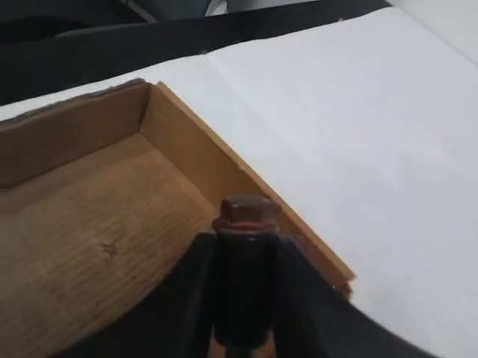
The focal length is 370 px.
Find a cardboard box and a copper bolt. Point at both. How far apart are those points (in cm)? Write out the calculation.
Cardboard box: pixel (74, 141), depth ≈ 20.0 cm
Copper bolt: pixel (247, 213), depth ≈ 10.7 cm
Offset across the image ≈ 9.5 cm
Depth offset = 20.0 - 10.7 = 9.3 cm
Distance = sqrt(offset across the image^2 + depth offset^2) = sqrt(9.5^2 + 9.3^2) = 13.3 cm
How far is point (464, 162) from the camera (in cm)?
34.2
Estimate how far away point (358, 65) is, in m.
0.391
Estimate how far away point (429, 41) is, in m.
0.494
